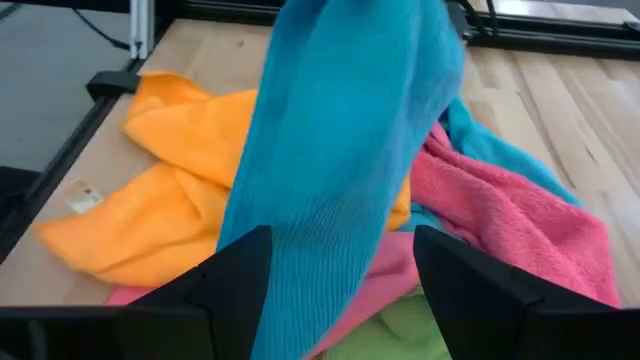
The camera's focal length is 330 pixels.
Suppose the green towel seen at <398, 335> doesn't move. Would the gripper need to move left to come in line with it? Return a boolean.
False
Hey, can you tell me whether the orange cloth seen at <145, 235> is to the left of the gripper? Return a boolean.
True
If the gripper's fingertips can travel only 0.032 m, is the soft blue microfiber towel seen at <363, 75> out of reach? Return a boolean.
True
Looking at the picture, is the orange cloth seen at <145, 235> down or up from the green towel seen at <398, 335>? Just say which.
up
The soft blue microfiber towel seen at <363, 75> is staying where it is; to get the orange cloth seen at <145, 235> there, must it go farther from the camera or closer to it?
closer
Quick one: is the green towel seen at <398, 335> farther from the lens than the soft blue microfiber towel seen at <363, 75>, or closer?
farther
